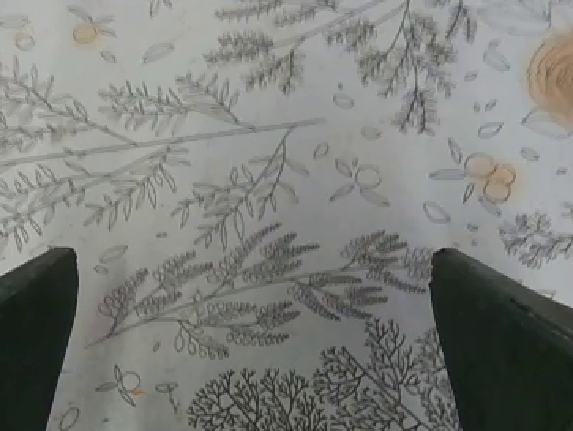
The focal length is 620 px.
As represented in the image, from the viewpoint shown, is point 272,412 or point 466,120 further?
point 466,120

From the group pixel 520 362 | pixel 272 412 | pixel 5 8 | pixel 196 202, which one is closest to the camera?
pixel 520 362

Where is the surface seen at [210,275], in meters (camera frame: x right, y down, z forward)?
(-0.024, 0.018, 0.191)

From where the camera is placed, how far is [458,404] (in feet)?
0.437

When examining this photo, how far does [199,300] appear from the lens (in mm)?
188

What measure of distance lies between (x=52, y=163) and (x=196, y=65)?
0.060 m

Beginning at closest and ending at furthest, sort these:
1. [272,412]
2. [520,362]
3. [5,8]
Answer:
1. [520,362]
2. [272,412]
3. [5,8]

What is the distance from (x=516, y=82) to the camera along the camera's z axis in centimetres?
21.5

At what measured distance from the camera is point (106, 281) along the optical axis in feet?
0.623

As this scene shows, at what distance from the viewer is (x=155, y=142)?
0.206 meters

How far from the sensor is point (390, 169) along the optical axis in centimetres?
20.4

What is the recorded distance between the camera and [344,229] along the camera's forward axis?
19.6 cm

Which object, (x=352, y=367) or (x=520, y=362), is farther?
(x=352, y=367)

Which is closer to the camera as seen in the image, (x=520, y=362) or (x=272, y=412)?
(x=520, y=362)

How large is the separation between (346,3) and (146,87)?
0.080 metres

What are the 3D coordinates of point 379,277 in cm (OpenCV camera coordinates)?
(2.8, 1.9, 19.2)

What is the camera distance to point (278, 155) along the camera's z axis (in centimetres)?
20.5

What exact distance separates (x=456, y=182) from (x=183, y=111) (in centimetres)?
9.4

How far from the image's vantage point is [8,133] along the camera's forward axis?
20.7 cm

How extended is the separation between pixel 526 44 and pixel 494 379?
0.488 feet

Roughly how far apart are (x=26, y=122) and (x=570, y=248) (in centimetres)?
18.3

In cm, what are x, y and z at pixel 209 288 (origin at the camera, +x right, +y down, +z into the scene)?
(-2.4, 2.2, 19.0)

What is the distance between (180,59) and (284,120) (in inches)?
1.77
